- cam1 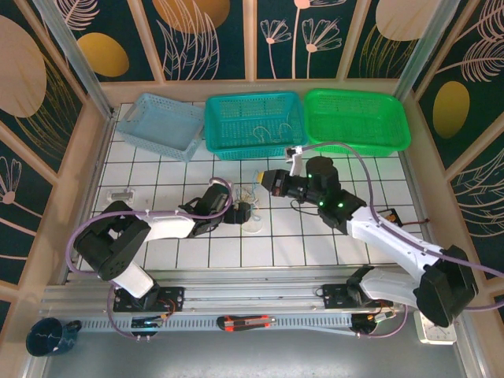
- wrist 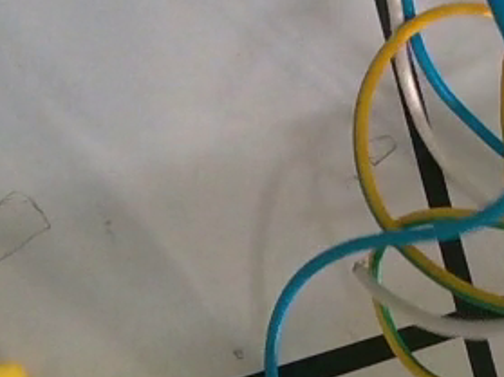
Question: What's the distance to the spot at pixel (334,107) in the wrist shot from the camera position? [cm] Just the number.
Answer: 11.4

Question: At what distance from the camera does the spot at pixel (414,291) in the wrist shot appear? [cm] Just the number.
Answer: 11.2

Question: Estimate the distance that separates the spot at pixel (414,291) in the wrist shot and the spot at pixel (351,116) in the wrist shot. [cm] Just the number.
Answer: 3.0

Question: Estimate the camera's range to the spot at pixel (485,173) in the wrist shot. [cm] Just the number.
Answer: 11.6

